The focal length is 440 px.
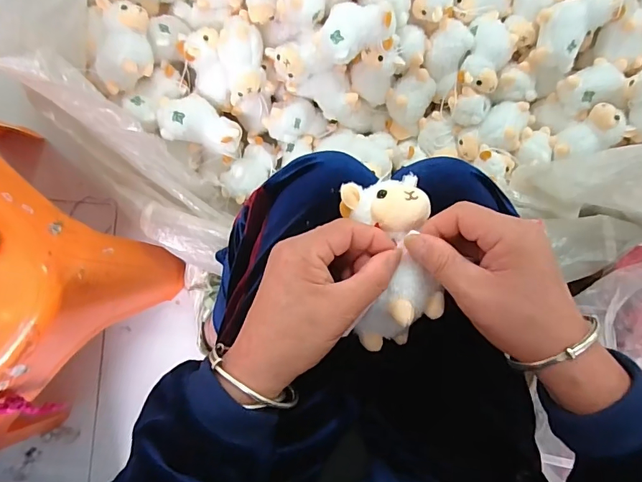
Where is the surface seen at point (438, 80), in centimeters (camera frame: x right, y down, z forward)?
(19.0, -25.8, 69.9)

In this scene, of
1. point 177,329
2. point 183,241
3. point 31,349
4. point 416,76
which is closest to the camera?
point 31,349

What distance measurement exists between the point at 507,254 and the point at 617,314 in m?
0.345

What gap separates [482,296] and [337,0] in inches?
22.30

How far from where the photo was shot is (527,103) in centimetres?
67.2

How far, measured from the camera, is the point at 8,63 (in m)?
0.464

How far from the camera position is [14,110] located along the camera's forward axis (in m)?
0.806

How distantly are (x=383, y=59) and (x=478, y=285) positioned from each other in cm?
48.6

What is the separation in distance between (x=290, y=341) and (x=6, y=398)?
386 mm

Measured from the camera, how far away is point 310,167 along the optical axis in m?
0.377

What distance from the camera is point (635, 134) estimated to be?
60.0cm

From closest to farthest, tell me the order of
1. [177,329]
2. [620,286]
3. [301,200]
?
[301,200], [620,286], [177,329]

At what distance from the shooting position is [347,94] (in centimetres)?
70.2

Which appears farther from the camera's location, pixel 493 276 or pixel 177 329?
pixel 177 329

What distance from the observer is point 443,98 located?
2.301 ft

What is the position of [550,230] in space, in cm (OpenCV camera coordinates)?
(31.1, -1.5, 58.0)

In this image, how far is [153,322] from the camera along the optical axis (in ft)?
2.587

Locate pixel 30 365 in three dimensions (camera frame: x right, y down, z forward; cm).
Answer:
(-31.1, 13.4, 48.1)

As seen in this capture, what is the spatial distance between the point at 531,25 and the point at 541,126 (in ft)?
0.497

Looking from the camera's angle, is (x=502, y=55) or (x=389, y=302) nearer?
(x=389, y=302)

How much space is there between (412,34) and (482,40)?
0.347ft

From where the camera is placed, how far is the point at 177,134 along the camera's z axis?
0.670 m

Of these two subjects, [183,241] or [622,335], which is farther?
[183,241]
